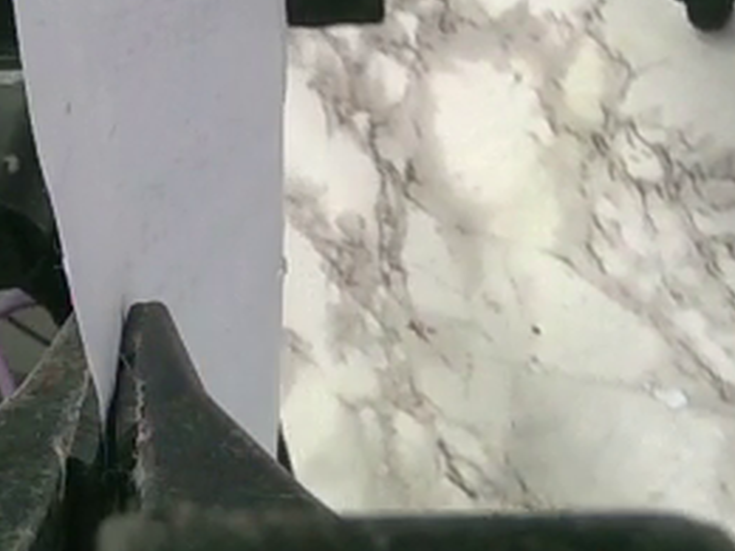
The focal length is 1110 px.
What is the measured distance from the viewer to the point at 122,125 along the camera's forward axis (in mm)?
127

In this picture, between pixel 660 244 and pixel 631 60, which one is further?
pixel 631 60

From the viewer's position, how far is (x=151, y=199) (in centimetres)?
13.7

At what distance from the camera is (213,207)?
16.5 centimetres

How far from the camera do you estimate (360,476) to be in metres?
0.48

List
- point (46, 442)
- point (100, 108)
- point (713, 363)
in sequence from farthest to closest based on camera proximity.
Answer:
1. point (713, 363)
2. point (100, 108)
3. point (46, 442)

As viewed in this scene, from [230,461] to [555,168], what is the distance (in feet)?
1.44

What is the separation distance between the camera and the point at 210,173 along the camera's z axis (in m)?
0.16

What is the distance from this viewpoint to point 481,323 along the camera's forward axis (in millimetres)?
490

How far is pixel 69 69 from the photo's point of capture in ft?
0.36

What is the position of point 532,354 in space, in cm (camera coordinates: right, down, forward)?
(6.5, 3.1, 47.1)

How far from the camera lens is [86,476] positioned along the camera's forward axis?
3.42 inches

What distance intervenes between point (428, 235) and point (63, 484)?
448 millimetres

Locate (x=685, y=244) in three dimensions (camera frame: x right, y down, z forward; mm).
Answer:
(123, -13, 464)

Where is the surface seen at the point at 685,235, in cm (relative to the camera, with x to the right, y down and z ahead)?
(12.4, -1.7, 46.6)

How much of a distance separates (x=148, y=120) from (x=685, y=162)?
383 millimetres

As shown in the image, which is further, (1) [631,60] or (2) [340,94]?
(2) [340,94]

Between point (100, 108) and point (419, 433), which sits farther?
point (419, 433)

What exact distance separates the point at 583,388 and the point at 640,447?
0.03 metres

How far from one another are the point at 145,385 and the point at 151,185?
37 mm

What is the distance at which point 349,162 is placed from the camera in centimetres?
57.7

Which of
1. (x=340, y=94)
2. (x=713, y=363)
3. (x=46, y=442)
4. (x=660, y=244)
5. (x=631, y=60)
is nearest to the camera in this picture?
(x=46, y=442)

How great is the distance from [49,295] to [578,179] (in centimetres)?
26.9
